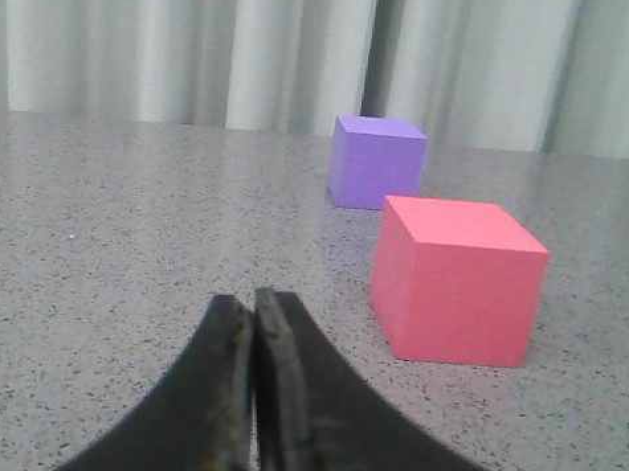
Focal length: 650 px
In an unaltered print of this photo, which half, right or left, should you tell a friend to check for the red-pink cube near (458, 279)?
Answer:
right
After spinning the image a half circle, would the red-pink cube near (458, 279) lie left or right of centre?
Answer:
left
